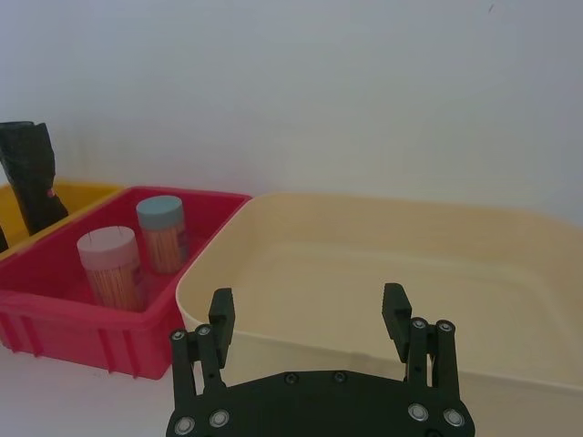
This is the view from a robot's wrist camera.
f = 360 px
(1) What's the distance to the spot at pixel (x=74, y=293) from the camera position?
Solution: 0.393 m
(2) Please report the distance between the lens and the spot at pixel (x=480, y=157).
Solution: 0.406 m
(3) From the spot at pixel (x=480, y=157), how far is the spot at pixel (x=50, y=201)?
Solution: 0.528 m
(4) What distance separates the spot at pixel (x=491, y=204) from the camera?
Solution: 0.424 m
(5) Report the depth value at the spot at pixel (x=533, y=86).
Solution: 0.367 m
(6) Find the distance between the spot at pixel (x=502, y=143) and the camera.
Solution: 0.395 m
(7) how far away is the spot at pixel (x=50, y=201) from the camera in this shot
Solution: 0.456 m
